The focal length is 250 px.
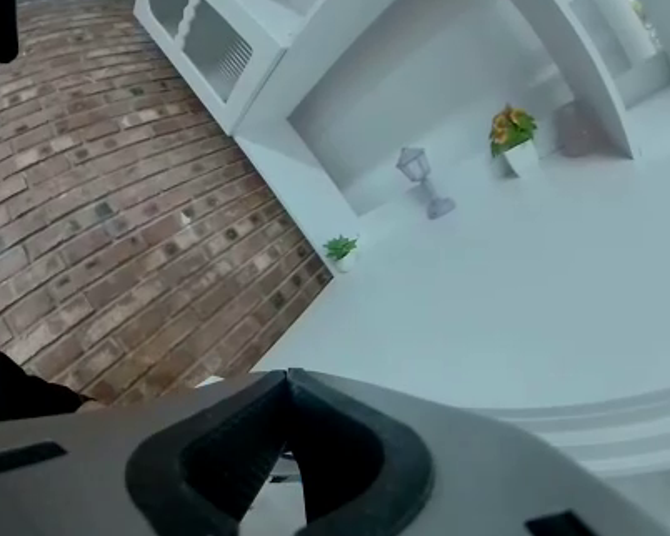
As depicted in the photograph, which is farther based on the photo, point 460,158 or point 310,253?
point 310,253

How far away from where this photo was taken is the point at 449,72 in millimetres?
533

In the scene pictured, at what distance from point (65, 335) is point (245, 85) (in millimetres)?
694

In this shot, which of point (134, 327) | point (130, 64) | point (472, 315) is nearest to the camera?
point (472, 315)

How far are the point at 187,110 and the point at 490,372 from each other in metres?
0.984

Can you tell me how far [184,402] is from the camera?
0.070 meters

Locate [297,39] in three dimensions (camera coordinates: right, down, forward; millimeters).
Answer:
(-57, -457, 387)

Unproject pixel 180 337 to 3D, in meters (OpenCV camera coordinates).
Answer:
(-0.354, 0.170, 0.516)

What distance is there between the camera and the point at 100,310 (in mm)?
402

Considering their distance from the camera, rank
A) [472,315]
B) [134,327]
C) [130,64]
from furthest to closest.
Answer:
[130,64], [134,327], [472,315]

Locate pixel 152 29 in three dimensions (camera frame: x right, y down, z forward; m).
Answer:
(-0.541, -0.755, 0.457)

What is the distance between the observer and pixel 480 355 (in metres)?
0.237

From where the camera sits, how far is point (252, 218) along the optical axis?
2.418ft

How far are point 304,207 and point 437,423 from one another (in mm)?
677

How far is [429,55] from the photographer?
526mm

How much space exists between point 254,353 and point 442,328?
0.501 m

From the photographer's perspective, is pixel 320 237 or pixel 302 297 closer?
pixel 320 237

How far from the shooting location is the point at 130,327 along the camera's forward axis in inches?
17.37

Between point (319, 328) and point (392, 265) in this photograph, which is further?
point (392, 265)

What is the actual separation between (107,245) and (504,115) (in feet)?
3.038

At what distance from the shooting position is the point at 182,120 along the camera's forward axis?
0.634 meters

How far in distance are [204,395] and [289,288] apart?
698 mm

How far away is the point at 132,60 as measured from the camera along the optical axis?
0.529m
